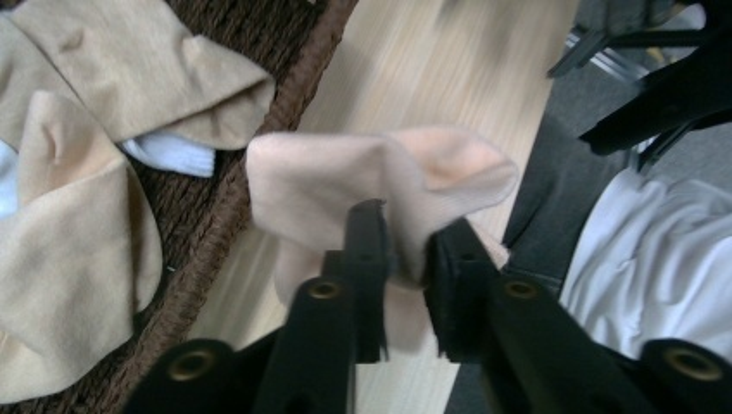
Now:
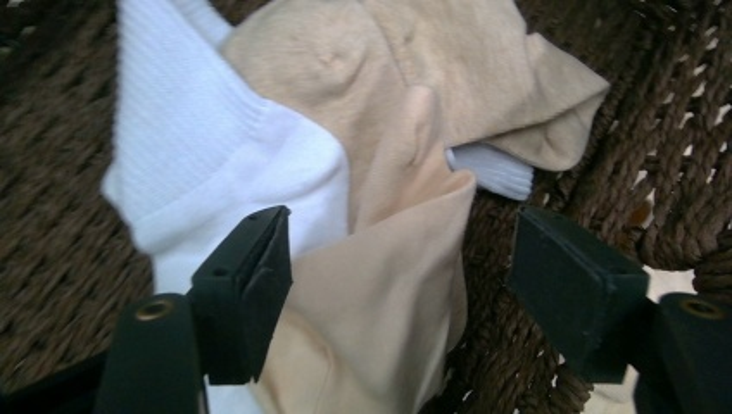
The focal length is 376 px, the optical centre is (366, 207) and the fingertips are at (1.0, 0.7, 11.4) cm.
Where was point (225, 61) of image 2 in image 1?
out of view
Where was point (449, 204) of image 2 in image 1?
[87, 187]
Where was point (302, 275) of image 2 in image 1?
out of view
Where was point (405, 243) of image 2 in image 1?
[43, 222]
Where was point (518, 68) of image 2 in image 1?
[169, 67]
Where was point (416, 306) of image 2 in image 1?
[84, 271]
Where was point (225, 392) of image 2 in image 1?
out of view
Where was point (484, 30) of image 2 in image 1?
[135, 37]
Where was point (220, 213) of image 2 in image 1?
out of view
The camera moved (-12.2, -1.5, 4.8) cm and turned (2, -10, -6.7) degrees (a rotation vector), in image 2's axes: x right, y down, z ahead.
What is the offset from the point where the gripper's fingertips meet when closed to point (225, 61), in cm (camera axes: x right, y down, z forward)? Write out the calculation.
In image 1: out of view, so can't triangulate
Depth by eye ≈ 14.3 cm
Right of the camera = (x - centre x) × depth / focal length = (225 - 366) × 14.3 / 376 = -5.4 cm
Down from the camera = (y - centre y) × depth / focal length = (61 - 207) × 14.3 / 376 = -5.6 cm
Offset = (right, down, depth) - fingertips = (-5.4, -5.6, 14.3) - (1.0, 0.7, 11.4) = (-6.4, -6.3, 2.9) cm
Between the fingers? no
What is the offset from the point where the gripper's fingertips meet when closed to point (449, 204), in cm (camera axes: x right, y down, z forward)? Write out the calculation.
In image 1: (87, 187)
Lens distortion: small
Without the rotation = (87, 187) rotated by (-2, 10, 6.7) degrees = (181, 176)
Disparity in x = 181 - 449 = -268 px
Pixels from centre = 181 - 366 = -185 px
Depth = (focal length × move right - pixels from centre × move ahead) / disparity = (376 × (-12.2) - (-185) × 4.8) / (-268) = (-4587.2 - (-888)) / (-268) = -3699.2 / (-268) = 13.8 cm
Right of the camera = (x - centre x) × depth / focal length = (449 - 366) × 13.8 / 376 = 3.0 cm
Down from the camera = (y - centre y) × depth / focal length = (204 - 207) × 13.8 / 376 = -0.1 cm
Offset = (right, down, depth) - fingertips = (3.0, -0.1, 13.8) - (1.0, 0.7, 11.4) = (2.0, -0.8, 2.4) cm
Between the fingers? no
